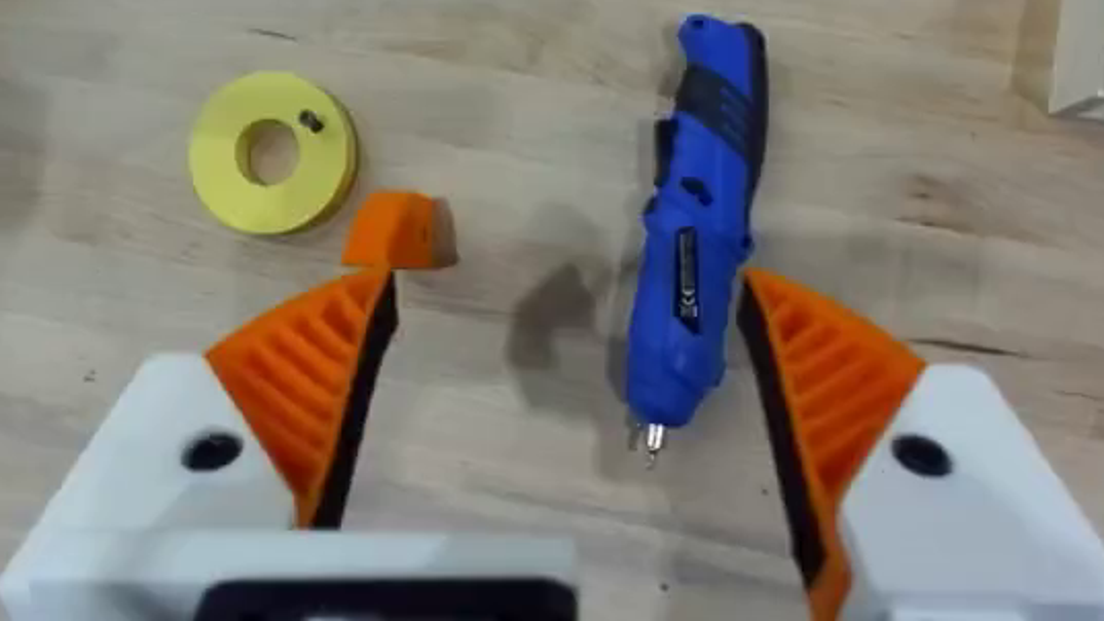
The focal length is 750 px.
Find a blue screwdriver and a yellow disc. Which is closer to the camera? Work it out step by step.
Blue screwdriver: at (710, 136), depth ≈ 36.5 cm
Yellow disc: at (266, 97), depth ≈ 41.0 cm
Depths: 36.5 < 41.0
Closer: blue screwdriver
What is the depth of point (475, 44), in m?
0.417
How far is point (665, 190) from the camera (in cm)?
36.7
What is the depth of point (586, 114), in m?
0.409
